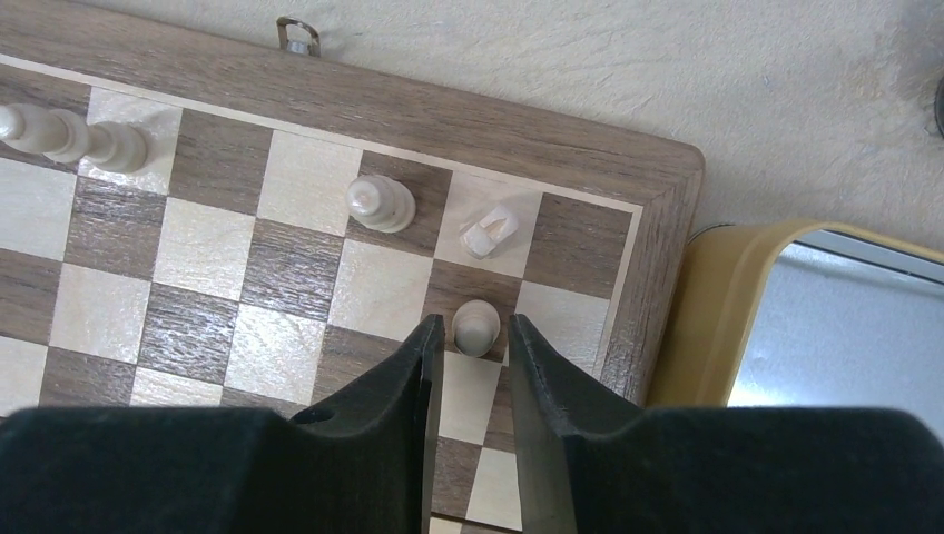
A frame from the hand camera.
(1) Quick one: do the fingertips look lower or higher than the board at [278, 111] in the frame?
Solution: lower
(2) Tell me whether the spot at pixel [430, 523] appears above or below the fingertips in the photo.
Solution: below
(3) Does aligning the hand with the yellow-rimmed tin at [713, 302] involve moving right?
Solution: yep
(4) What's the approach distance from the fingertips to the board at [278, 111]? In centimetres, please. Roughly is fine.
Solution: 6 centimetres
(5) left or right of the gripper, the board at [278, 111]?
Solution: left
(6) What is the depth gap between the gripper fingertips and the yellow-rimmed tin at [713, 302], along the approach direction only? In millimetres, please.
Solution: 5 millimetres
